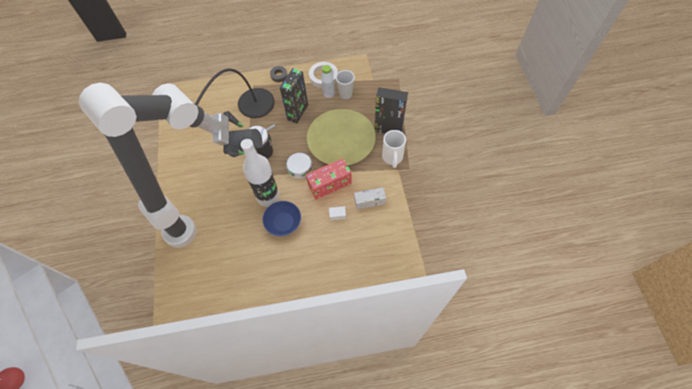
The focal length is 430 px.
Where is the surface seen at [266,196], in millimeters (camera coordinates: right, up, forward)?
(-244, -6, 1325)

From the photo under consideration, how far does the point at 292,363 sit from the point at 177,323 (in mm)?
818

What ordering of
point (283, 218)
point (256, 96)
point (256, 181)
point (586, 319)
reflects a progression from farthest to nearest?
1. point (586, 319)
2. point (256, 96)
3. point (283, 218)
4. point (256, 181)

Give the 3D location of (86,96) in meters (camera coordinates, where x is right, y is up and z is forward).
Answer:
(-0.512, 0.194, 0.855)

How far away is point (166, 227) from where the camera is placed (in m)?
1.208

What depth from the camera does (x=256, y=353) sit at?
1.274m

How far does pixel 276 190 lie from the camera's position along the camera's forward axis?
135.5cm

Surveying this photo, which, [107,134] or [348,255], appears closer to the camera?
[107,134]

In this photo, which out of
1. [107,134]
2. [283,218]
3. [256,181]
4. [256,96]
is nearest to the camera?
[107,134]

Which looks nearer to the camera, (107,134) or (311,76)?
(107,134)

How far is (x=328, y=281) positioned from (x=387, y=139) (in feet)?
1.623

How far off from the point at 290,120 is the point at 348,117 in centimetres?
20.4

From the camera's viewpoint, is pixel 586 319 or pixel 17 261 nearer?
pixel 17 261

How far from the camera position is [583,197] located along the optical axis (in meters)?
2.071

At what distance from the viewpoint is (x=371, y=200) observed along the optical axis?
133.9 centimetres

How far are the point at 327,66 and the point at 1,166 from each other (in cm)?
190.8

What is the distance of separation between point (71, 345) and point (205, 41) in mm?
1817

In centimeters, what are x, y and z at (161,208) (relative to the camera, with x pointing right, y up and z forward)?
(-49.3, -3.6, 115.9)

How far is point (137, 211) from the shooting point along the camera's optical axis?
6.895ft

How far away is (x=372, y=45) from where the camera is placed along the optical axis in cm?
256.7

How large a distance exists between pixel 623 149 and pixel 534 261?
0.809 meters

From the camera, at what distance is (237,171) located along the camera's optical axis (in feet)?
4.755

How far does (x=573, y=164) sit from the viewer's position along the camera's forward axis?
2.156 meters
